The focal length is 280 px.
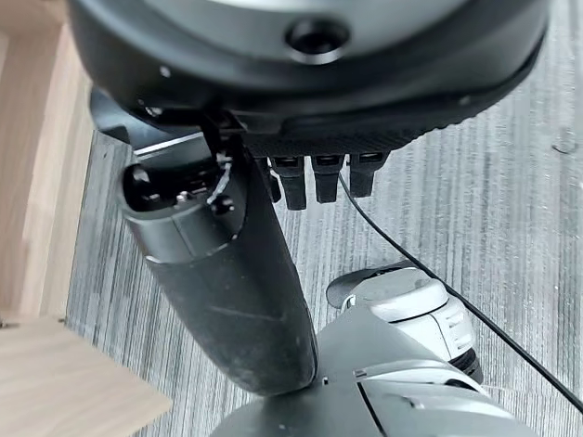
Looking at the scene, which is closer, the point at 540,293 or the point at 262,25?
the point at 262,25

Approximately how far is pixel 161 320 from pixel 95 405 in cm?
21.7

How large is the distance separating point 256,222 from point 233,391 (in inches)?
26.78

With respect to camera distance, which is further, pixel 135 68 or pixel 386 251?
pixel 386 251

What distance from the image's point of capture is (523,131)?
1.782 ft

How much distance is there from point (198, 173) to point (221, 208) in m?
0.011

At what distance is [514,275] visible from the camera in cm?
51.2

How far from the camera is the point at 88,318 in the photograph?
76.4 cm

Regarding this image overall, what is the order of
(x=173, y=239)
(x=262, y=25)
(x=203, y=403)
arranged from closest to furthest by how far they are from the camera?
1. (x=262, y=25)
2. (x=173, y=239)
3. (x=203, y=403)

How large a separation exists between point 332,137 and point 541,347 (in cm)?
64.6

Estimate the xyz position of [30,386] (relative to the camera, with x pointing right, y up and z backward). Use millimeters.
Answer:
(-467, -300, -487)

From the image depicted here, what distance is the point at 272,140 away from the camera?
7.5 cm

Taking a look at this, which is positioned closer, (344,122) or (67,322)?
(344,122)

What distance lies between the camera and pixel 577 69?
53.4 cm

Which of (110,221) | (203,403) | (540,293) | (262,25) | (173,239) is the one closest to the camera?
(262,25)

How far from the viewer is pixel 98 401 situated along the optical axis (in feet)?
1.688

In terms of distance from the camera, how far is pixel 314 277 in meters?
0.605

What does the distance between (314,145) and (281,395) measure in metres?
0.102

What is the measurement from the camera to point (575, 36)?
54.2 cm

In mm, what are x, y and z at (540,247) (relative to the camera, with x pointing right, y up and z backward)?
(451, -52, -509)

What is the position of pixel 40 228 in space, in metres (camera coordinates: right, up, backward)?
(-0.651, -0.027, -0.731)

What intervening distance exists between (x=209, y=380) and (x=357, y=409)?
0.651 meters

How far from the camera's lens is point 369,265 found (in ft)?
1.896
